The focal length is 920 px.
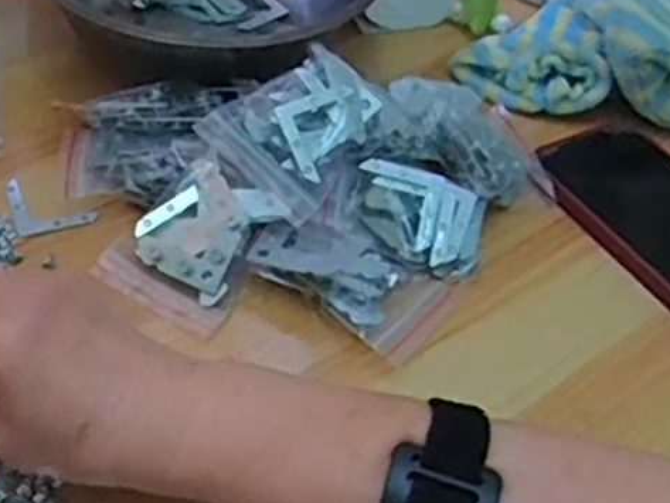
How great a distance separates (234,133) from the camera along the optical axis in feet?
1.48

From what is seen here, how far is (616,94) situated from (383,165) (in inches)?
6.91

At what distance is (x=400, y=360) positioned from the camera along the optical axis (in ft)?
1.41

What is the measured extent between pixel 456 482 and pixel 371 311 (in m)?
0.13

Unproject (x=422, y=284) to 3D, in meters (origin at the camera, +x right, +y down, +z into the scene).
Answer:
(0.042, 0.016, 0.469)

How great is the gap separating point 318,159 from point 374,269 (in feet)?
0.20

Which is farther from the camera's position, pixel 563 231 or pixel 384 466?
pixel 563 231

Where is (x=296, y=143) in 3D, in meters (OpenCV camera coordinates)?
(-0.020, -0.052, 0.451)

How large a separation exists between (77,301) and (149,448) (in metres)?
0.06

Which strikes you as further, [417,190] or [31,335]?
[417,190]

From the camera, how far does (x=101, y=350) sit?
1.042 feet

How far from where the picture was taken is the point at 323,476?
1.031 ft

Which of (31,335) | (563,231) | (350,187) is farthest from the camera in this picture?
(563,231)

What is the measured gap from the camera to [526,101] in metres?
0.57

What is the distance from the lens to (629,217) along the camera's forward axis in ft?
1.78

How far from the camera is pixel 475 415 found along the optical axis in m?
0.35

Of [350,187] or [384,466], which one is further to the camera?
[350,187]

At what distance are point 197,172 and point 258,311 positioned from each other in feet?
0.25

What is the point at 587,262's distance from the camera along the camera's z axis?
0.51 meters

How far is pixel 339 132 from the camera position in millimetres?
457

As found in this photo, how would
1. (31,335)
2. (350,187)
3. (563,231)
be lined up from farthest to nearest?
(563,231)
(350,187)
(31,335)

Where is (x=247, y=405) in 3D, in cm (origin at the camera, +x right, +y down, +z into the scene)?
(-3.1, 5.4, 32.3)

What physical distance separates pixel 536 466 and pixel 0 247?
26.5 cm
